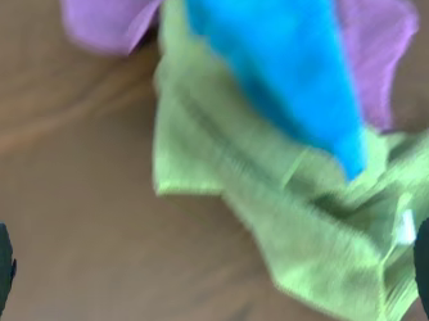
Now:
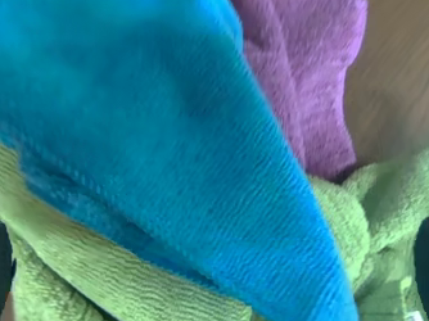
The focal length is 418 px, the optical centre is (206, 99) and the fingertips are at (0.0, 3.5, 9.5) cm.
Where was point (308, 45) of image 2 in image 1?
[373, 38]
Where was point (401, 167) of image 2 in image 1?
[420, 137]
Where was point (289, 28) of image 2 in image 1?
[363, 25]
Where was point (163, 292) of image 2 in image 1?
[257, 129]
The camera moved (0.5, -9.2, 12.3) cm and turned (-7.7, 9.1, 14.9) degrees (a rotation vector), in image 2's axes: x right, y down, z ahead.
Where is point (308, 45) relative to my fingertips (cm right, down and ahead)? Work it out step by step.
In image 1: (373, 38)
Lens distortion: small
Without the rotation = (373, 38) rotated by (7.7, -9.1, -14.9) degrees = (277, -49)
Disparity in y = -49 - 45 = -94 px
Pixels from centre = -49 - 99 = -148 px
Depth = (focal length · move down - pixels from centre · move ahead) / disparity = (418 · (-9.2) - (-148) · 12.3) / (-94) = (-3845.6 - (-1820.4)) / (-94) = -2025.2 / (-94) = 21.5 cm
Right of the camera = (x - centre x) · depth / focal length = (308 - 206) · 21.5 / 418 = 5.2 cm
Down from the camera = (y - centre y) · depth / focal length = (45 - 99) · 21.5 / 418 = -2.8 cm
Offset = (right, down, depth) - fingertips = (5.2, -2.8, 21.5) - (0.0, 3.5, 9.5) = (5.2, -6.3, 12.0) cm
Would the fingertips close on that exact spot? no
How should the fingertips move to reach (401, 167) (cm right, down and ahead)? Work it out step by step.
In image 1: (420, 137)
Lens distortion: small
Without the rotation = (420, 137) rotated by (7.7, -9.1, -14.9) degrees = (339, 36)
Disparity in y = 36 - 167 = -131 px
Pixels from centre = 36 - 99 = -63 px
Depth = (focal length · move down - pixels from centre · move ahead) / disparity = (418 · (-9.2) - (-63) · 12.3) / (-131) = (-3845.6 - (-774.9)) / (-131) = -3070.7 / (-131) = 23.4 cm
Right of the camera = (x - centre x) · depth / focal length = (401 - 206) · 23.4 / 418 = 10.9 cm
Down from the camera = (y - centre y) · depth / focal length = (167 - 99) · 23.4 / 418 = 3.8 cm
Offset = (right, down, depth) - fingertips = (10.9, 3.8, 23.4) - (0.0, 3.5, 9.5) = (10.9, 0.3, 13.9) cm
Would the fingertips close on that exact spot? no
